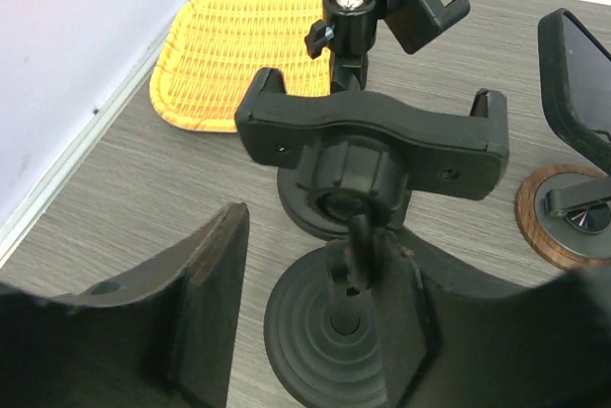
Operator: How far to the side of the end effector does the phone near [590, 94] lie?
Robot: About 13.2cm right, I think.
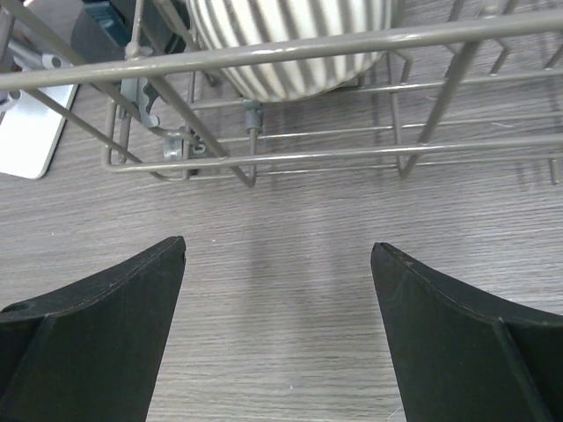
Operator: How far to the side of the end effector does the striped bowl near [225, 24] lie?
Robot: About 2.2cm left, I think.
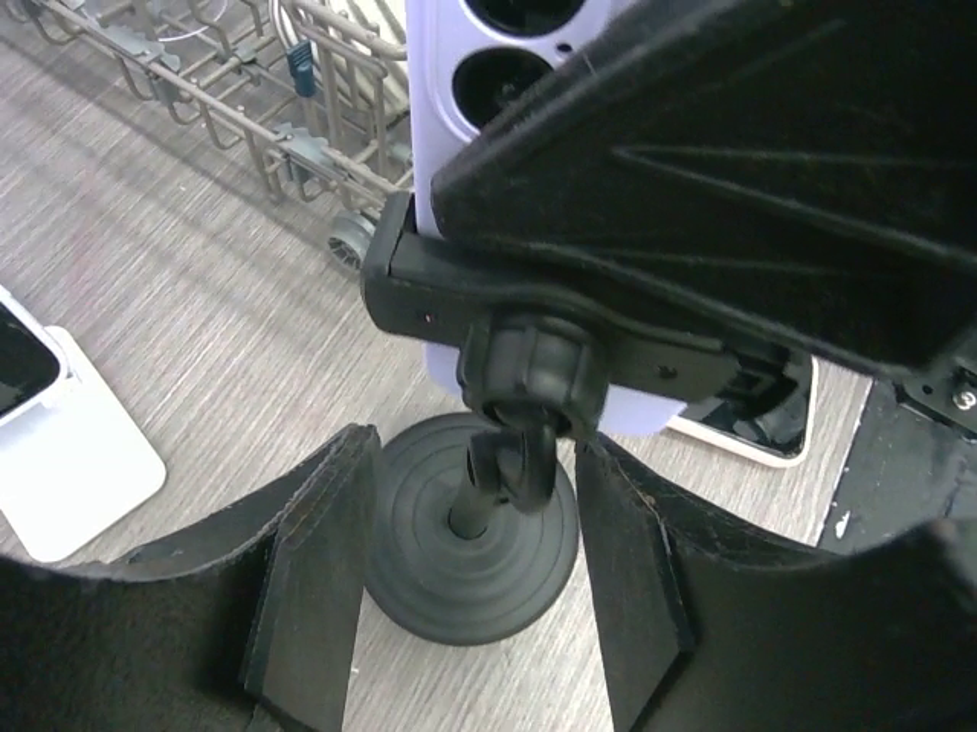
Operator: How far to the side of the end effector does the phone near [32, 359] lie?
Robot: About 17.9cm left, I think.
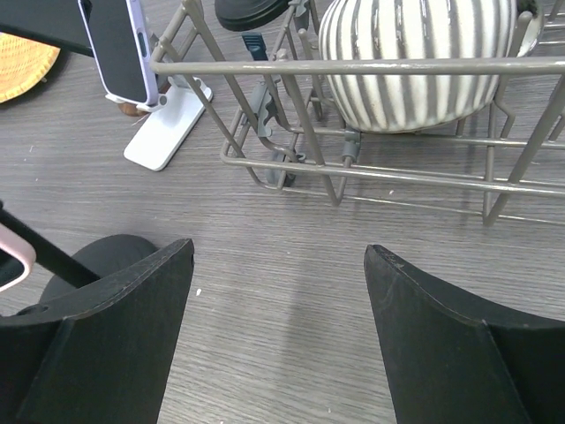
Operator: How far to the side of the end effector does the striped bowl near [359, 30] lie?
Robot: About 3.9cm right, I think.
